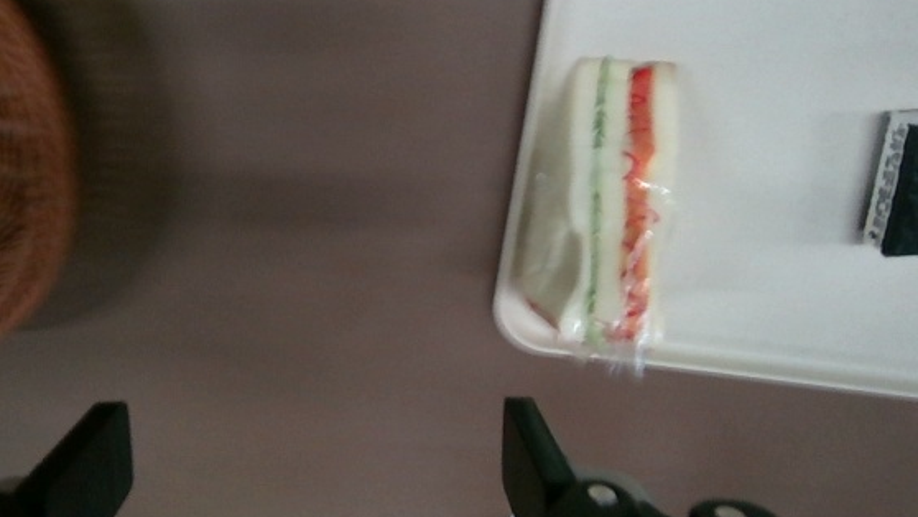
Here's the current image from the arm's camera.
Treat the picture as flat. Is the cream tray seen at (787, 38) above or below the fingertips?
Above.
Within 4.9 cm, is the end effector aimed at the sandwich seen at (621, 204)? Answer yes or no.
No.
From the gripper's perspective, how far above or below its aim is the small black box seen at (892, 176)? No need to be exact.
Up: 3 cm.
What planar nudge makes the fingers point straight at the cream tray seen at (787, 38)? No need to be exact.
Right: 21 cm, up: 10 cm.
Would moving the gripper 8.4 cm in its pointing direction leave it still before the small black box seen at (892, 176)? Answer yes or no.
Yes.
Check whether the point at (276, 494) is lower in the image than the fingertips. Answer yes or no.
Yes.
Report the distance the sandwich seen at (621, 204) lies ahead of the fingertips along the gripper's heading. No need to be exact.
13 cm.
